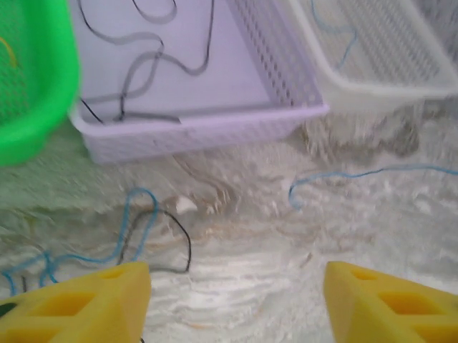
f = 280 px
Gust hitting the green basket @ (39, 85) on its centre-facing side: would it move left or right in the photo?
left
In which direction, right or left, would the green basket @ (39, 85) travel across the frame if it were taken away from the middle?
left
